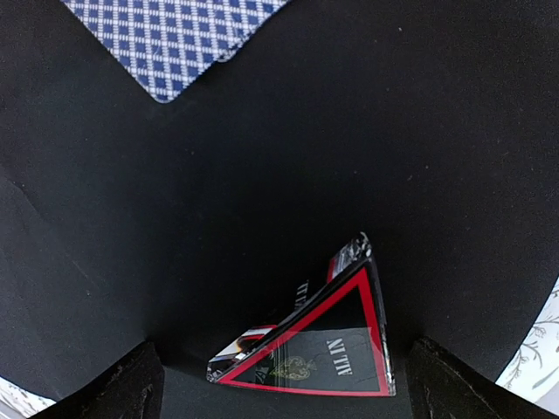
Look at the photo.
1. distance from camera to the red-edged triangle token at (322, 354)?
(a) 8.1 centimetres (b) 3.8 centimetres
(a)
2. Can you tell if the point at (406, 19) is closer to the camera than the point at (419, 236)?
(a) Yes (b) No
(a)
3. How far is the point at (210, 69) from me, looking through this camera?
(a) 11.5 centimetres (b) 6.2 centimetres (c) 3.3 centimetres (d) 21.4 centimetres
(b)
